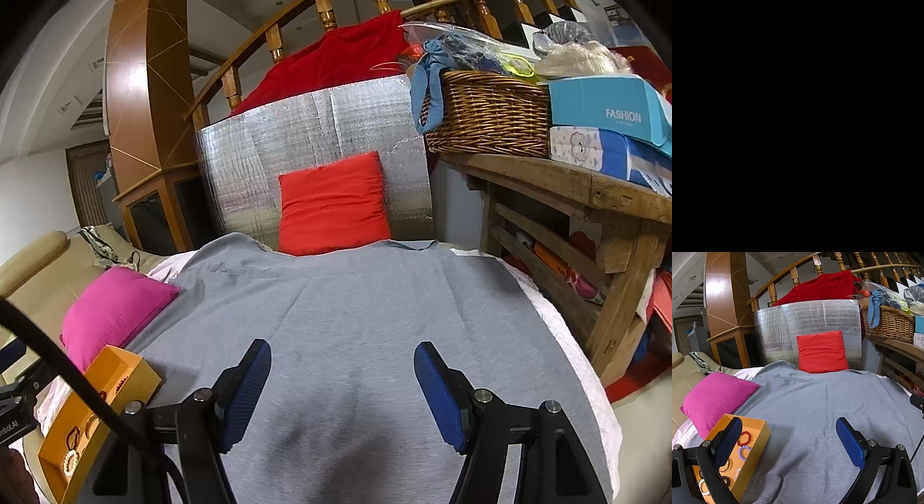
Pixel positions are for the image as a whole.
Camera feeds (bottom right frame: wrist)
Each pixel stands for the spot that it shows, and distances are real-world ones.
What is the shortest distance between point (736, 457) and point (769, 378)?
502 millimetres

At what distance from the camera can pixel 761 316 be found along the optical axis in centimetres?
99.6

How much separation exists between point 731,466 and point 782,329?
1083mm

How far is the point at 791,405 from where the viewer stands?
0.516 meters

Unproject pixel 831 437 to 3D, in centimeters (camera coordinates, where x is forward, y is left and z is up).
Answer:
(32.4, -10.6, -18.2)

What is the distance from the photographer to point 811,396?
56.2 cm

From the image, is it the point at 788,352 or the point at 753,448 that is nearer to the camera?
the point at 753,448

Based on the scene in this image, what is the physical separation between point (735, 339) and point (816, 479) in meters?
1.099

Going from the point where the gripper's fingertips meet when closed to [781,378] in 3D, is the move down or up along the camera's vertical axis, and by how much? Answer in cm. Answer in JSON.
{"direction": "up", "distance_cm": 4.3}

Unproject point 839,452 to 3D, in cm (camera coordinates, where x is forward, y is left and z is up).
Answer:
(27.0, -12.1, -20.3)

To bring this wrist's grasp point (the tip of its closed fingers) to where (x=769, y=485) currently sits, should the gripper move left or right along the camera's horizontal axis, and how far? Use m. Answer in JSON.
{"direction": "left", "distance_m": 0.054}

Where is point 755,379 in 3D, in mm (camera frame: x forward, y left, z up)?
(705, 261, -10)

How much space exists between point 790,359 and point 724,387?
758 mm

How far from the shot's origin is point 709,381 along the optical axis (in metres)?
0.526

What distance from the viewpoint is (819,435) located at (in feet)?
1.114

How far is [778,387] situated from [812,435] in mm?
377

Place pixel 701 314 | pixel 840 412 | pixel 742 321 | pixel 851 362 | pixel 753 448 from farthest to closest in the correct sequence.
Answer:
1. pixel 701 314
2. pixel 851 362
3. pixel 742 321
4. pixel 840 412
5. pixel 753 448

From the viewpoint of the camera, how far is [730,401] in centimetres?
46.2

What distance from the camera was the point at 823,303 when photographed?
892 mm

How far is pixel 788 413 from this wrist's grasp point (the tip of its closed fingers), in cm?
35.1

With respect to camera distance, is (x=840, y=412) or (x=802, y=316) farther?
(x=802, y=316)

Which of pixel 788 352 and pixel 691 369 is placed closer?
pixel 691 369

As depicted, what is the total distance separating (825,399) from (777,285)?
4373mm

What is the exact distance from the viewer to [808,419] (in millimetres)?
419

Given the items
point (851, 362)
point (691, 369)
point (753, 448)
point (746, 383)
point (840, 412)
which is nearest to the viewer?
point (753, 448)

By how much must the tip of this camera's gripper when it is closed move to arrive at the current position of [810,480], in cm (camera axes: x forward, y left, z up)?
(8.1, -4.7, -20.4)

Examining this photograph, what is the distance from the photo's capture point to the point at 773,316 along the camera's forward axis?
3.253ft
